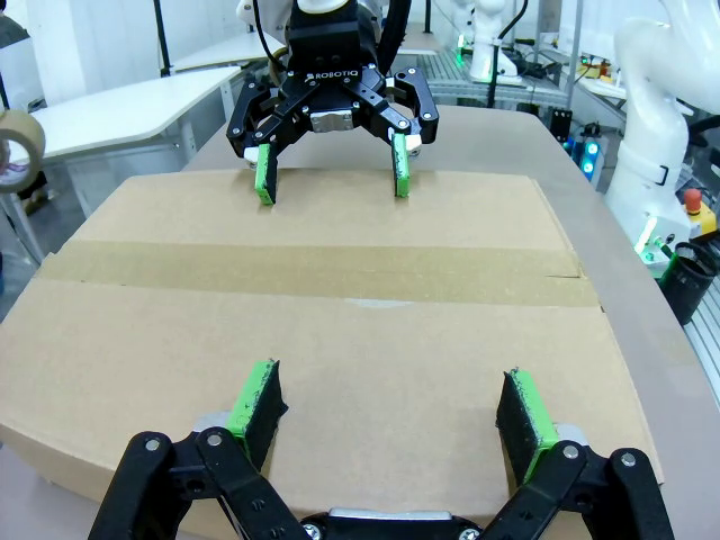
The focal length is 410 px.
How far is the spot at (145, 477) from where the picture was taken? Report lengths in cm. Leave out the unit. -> 7.6
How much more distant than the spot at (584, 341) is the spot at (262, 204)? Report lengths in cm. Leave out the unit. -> 10.0
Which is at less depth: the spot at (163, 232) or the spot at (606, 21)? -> spot at (163, 232)
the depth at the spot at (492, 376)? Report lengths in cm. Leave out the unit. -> 16.1
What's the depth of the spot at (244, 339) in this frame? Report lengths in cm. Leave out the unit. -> 17.9
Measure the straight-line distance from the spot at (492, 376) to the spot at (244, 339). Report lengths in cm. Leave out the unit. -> 11.0
